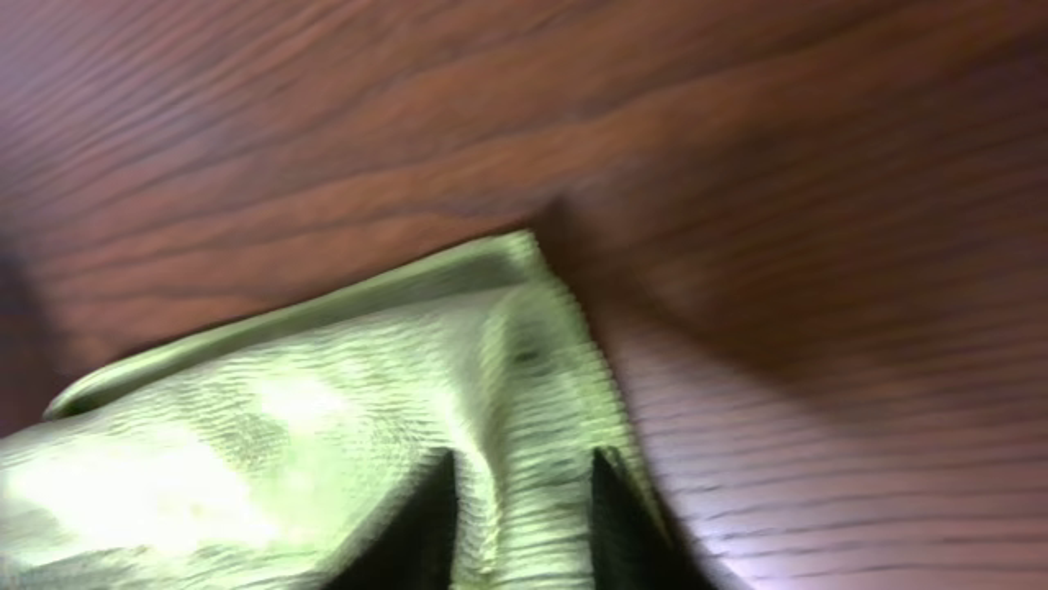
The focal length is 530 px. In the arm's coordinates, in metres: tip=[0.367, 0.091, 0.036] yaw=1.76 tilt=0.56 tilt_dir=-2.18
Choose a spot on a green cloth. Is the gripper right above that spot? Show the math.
Green cloth: pixel (216, 467)
Going straight down, the gripper lands at: (584, 427)
Gap right in the picture ≈ -0.116 m
Gap up in the picture ≈ -0.024 m
Picture right, in the arm's axes = (cos(yaw), sin(yaw)) = (cos(1.76), sin(1.76)) = (-0.188, 0.982)
Picture up, in the arm's axes = (-sin(yaw), cos(yaw)) = (-0.982, -0.188)
Move = gap right * picture right + gap up * picture up = -0.116 * (-0.188, 0.982) + (-0.024) * (-0.982, -0.188) = (0.045, -0.109) m
Target = tip + move = (0.367, 0.091) + (0.045, -0.109) = (0.412, -0.018) m
Length of the move = sqrt(0.045^2 + (-0.109)^2) = 0.118 m
Lined up (within 0.02 m)? 0.118 >= 0.02, so no
